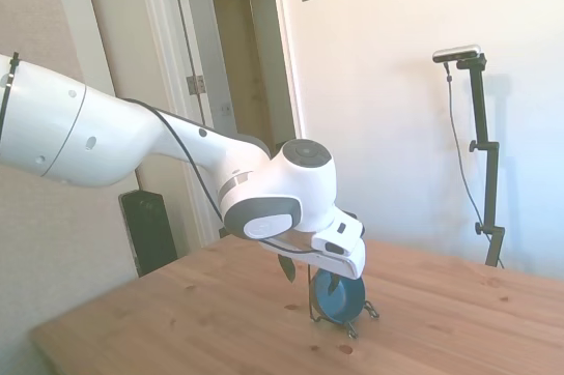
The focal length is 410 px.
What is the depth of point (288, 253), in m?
0.737
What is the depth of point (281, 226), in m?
0.584
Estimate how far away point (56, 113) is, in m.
0.398
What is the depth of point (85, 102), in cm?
42.0
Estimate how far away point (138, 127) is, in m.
0.462
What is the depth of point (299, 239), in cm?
65.2
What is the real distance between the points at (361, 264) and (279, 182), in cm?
22.3
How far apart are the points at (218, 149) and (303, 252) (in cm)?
23.3
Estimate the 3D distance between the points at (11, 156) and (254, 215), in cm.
27.1
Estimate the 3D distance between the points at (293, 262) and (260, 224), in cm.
24.9
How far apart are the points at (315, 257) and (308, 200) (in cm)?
16.4
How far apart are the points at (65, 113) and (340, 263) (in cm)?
45.7
